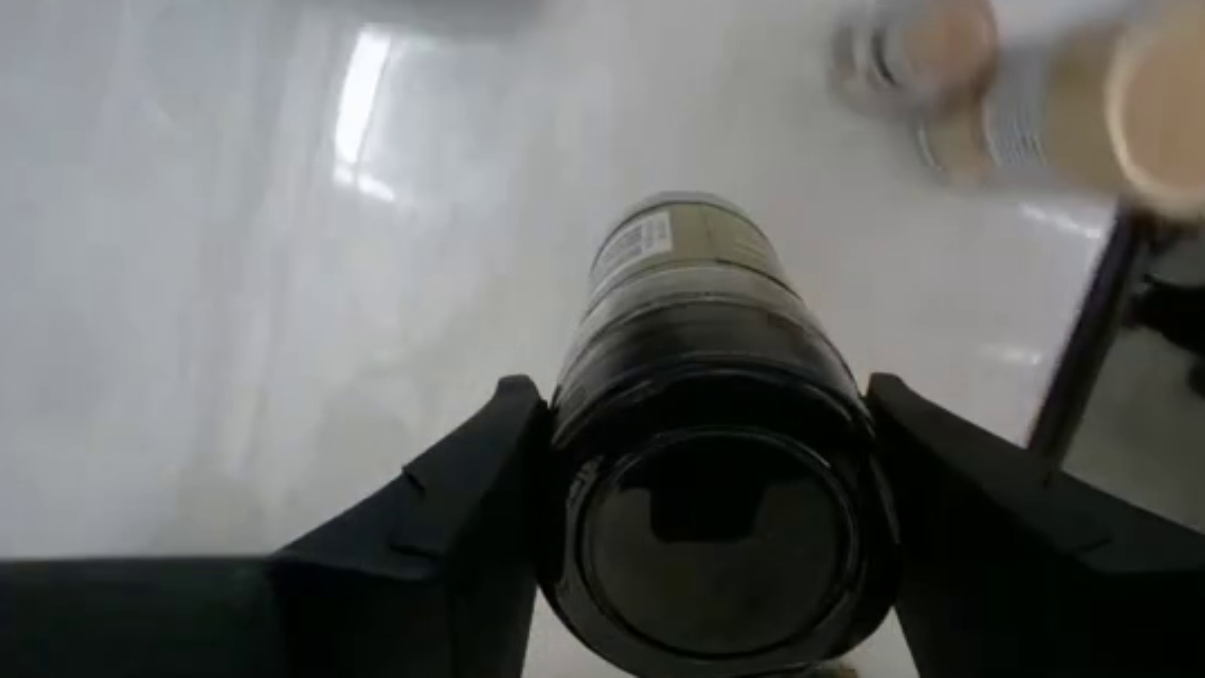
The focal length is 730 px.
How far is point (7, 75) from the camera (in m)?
0.262
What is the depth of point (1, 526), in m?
0.290
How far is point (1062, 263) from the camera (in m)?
0.320
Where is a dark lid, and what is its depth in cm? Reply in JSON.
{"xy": [716, 438], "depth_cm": 7.5}
